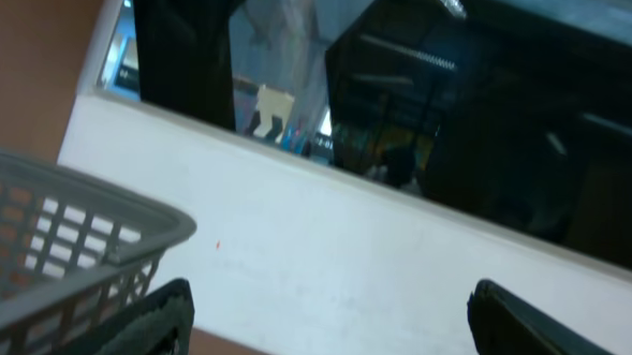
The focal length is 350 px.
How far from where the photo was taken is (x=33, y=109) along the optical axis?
0.559 meters

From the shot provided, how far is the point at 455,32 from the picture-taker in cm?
63.4

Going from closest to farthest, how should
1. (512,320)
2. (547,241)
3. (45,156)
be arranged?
(512,320) → (45,156) → (547,241)

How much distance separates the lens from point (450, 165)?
25.79 inches

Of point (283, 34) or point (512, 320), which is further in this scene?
point (283, 34)

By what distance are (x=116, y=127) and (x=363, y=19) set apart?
19.89 inches

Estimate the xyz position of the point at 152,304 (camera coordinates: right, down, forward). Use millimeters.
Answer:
(-37, 29, 81)

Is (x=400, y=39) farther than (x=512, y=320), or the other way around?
(x=400, y=39)

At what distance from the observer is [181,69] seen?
665 mm

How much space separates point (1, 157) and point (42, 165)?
0.031m

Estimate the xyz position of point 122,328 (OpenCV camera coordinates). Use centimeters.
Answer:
(-3.8, 3.0, 6.9)

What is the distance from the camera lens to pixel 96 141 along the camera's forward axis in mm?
668

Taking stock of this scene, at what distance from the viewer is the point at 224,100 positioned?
66.7 centimetres

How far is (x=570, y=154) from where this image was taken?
2.103ft

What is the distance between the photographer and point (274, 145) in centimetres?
66.8

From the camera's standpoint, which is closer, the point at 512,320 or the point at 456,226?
the point at 512,320

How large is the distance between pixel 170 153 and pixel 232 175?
0.408 feet

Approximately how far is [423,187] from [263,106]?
1.119 ft

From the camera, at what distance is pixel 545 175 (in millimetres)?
647

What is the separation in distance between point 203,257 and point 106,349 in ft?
2.128

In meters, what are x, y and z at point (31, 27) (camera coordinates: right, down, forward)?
(-0.413, -0.218, 0.515)

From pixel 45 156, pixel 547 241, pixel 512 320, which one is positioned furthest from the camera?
pixel 547 241

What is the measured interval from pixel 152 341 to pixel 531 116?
730 millimetres
